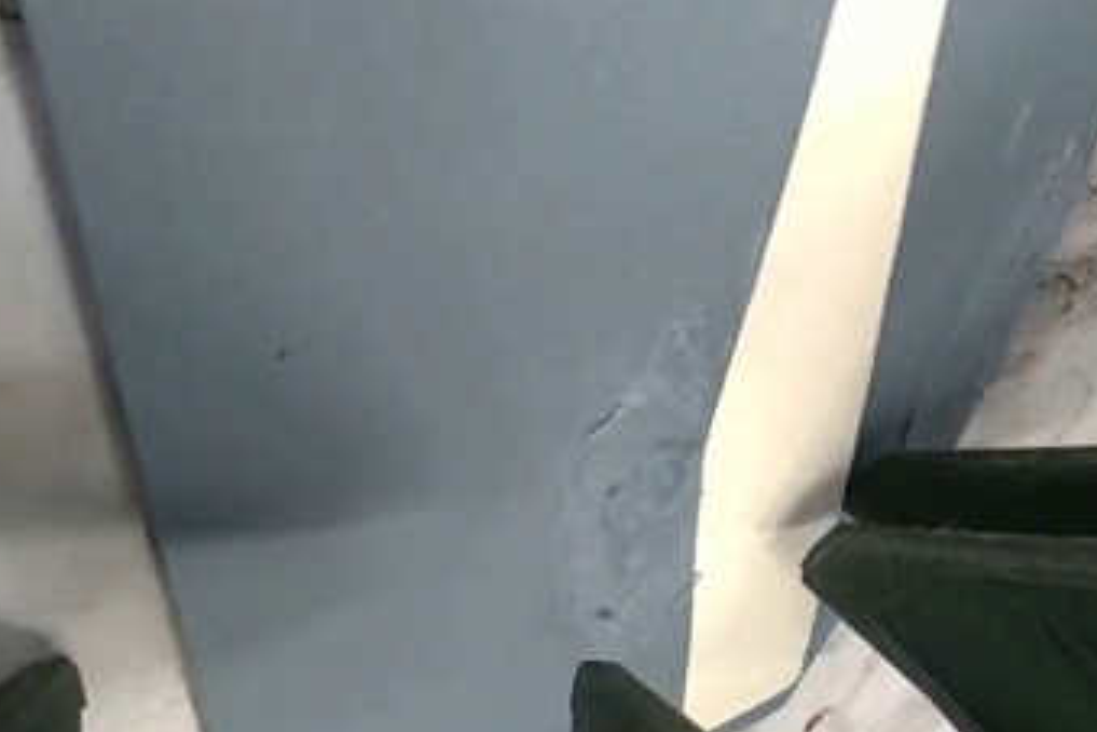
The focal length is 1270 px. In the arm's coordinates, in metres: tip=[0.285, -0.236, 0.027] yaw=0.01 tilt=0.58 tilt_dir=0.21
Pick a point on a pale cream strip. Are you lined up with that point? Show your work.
Pale cream strip: pixel (791, 406)
Going straight down, the gripper lands at: (245, 597)
Offset right in the image: about 0.099 m
Offset up in the image: about -0.011 m (as if seen from straight overhead; perspective puts the point's pixel above the landing spot)
Image right, in the arm's axes = (cos(yaw), sin(yaw)) = (cos(0.01), sin(0.01)) = (1.000, 0.010)
Image up, in the arm's axes = (-sin(yaw), cos(yaw)) = (-0.010, 1.000)
Move = offset right * image right + offset up * image up = 0.099 * (1.000, 0.010) + (-0.011) * (-0.010, 1.000) = (0.099, -0.010) m
Goal = tip + move = (0.285, -0.236) + (0.099, -0.010) = (0.384, -0.246) m
Distance to move = sqrt(0.099^2 + (-0.010)^2) = 0.100 m
Lined up (within 0.02 m)? 0.100 >= 0.02, so no
